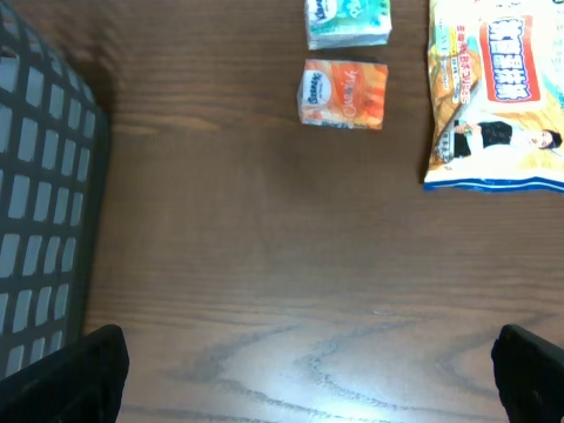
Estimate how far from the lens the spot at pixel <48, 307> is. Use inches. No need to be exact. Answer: 11 inches
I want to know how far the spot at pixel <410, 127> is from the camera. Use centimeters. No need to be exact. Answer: 34 centimeters
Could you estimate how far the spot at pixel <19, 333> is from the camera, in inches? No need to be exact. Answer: 10 inches
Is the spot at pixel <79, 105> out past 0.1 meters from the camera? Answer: Yes
